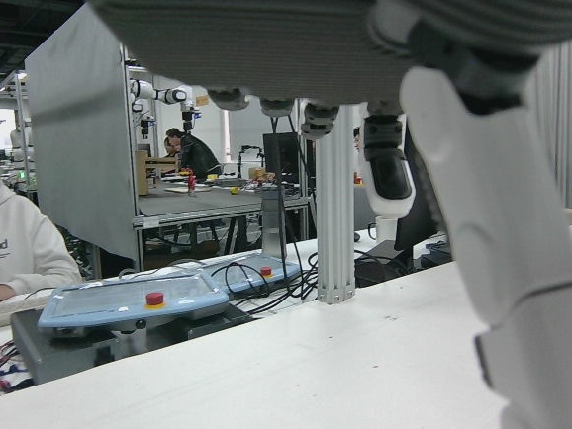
<question>Could you estimate how far point x=537, y=201 is from the camera in meters? Digits only.</question>
<answer>0.071</answer>
<question>Could you estimate how far point x=423, y=323 is from the camera in meters? Digits only.</question>
<answer>0.696</answer>
<question>Could you estimate how far point x=373, y=255 is from the camera in meters? Digits only.</question>
<answer>1.147</answer>
<question>Could you estimate how far point x=521, y=96 is from the camera in meters? Digits only.</question>
<answer>0.072</answer>
